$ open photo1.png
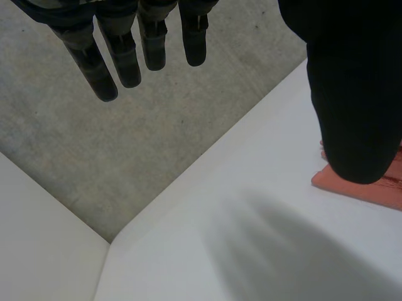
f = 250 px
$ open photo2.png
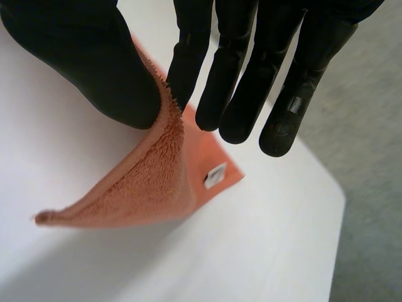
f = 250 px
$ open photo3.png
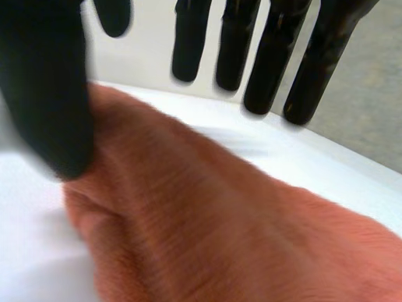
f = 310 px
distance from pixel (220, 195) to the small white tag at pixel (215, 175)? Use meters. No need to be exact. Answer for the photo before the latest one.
The vector from pixel (220, 195) to the small white tag at pixel (215, 175) has a length of 0.04 m.

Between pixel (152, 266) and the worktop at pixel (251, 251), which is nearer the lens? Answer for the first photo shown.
Of the worktop at pixel (251, 251) and pixel (152, 266), nearest the camera position is the worktop at pixel (251, 251).

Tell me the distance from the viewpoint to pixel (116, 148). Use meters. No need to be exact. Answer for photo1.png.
The camera is separated from pixel (116, 148) by 0.62 m.

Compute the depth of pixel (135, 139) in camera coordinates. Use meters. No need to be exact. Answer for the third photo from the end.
Judging by eye, pixel (135, 139) is 0.62 m from the camera.

